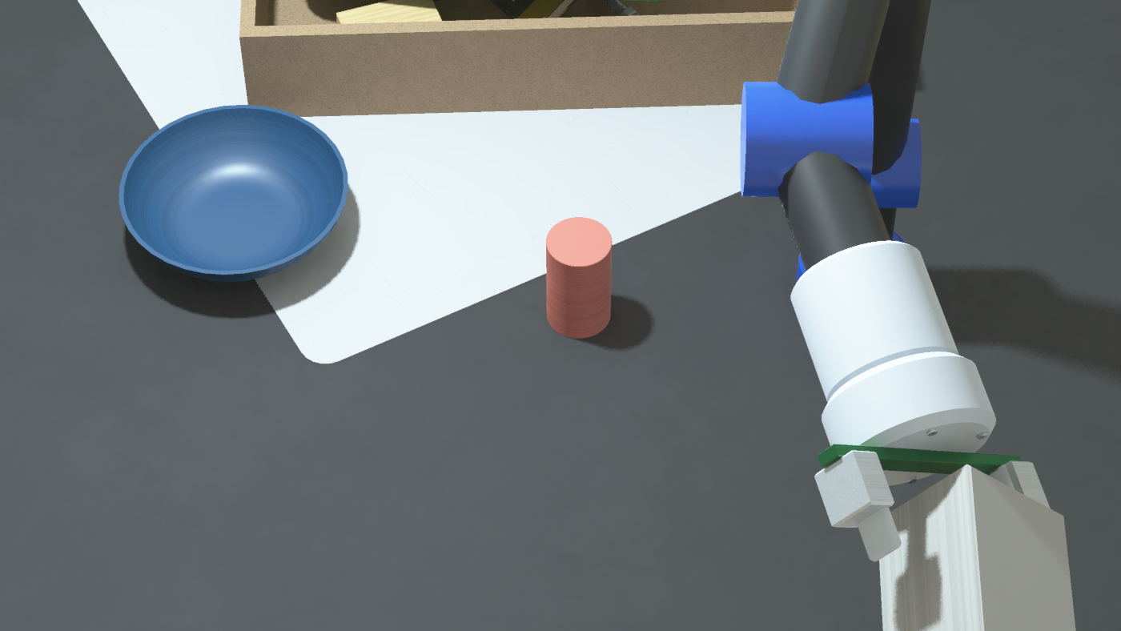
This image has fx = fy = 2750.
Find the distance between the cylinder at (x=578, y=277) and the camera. about 1.65 m
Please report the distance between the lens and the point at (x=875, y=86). about 1.53 m
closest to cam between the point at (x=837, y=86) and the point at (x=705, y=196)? the point at (x=837, y=86)
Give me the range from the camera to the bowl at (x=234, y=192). about 1.76 m
